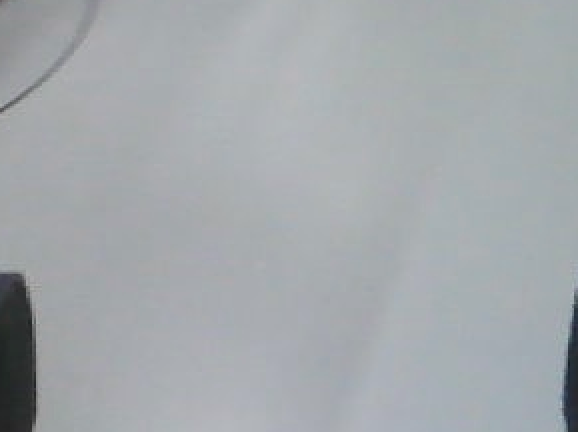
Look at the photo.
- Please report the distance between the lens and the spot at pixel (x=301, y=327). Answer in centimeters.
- 146.7 cm
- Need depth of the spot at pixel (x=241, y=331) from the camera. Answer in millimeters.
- 1477 mm
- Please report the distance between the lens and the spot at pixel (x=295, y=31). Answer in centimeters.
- 199.2 cm
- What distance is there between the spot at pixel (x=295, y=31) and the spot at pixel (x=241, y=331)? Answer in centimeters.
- 75.2 cm
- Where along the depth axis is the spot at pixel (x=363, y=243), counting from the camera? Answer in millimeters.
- 1568 mm
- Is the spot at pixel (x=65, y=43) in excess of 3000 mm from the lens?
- no
